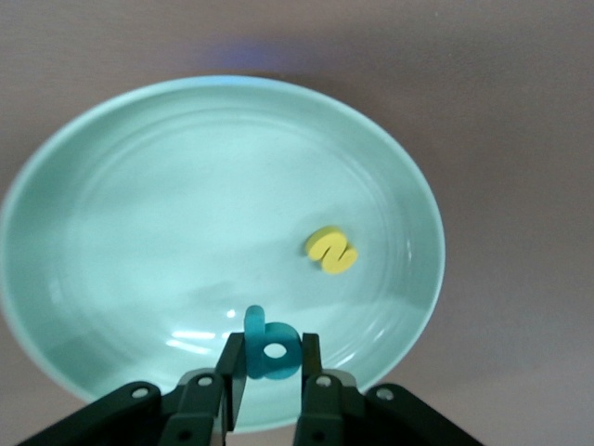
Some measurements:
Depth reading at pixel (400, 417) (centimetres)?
9.9 centimeters.
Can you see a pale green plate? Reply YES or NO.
YES.
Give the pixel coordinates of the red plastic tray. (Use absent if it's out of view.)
absent
